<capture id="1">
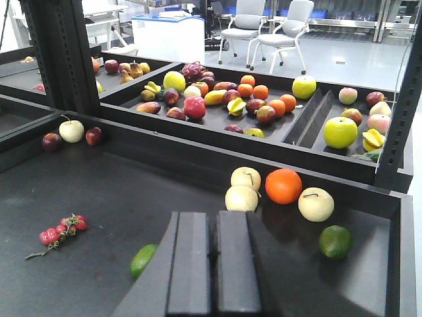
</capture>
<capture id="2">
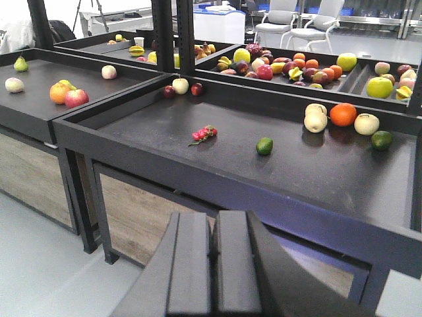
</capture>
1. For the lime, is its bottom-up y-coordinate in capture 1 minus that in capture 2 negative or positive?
negative
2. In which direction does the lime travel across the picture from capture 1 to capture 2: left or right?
left
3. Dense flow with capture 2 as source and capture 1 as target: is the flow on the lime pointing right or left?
right
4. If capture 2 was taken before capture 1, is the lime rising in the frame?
no
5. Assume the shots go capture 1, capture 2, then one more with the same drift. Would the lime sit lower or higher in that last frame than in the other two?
higher
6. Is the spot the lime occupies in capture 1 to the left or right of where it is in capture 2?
right
